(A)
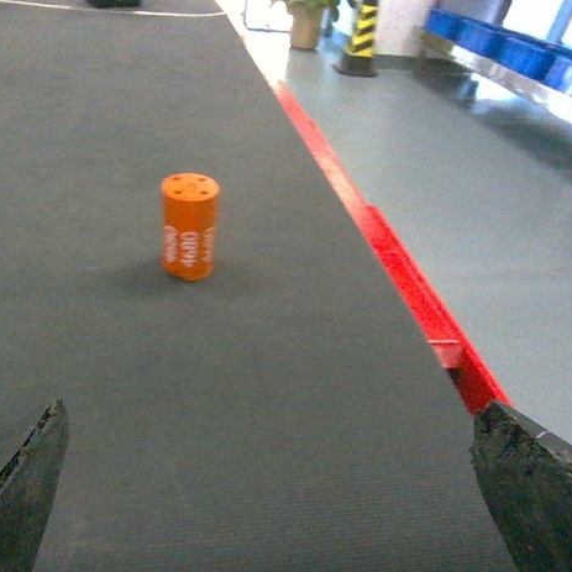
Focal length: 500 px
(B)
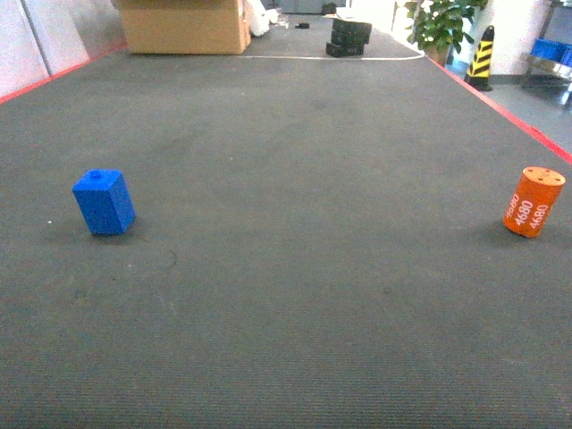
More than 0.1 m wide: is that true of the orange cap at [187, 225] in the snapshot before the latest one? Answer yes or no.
No.
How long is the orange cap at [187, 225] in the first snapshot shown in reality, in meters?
~0.090 m.
